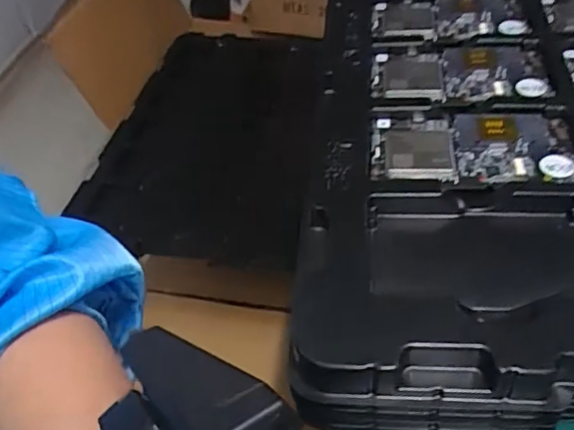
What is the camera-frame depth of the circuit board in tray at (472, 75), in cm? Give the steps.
Edge pixels: (371, 80), (546, 73)
True span across the view ≈ 12.9 cm
Apparent span = √((546 - 371)² + (80 - 73)²) = 175 px
Focal length ≈ 560 px
Depth = focal length · true span / apparent span = 560 · 12.9 / 175 = 41.3 cm
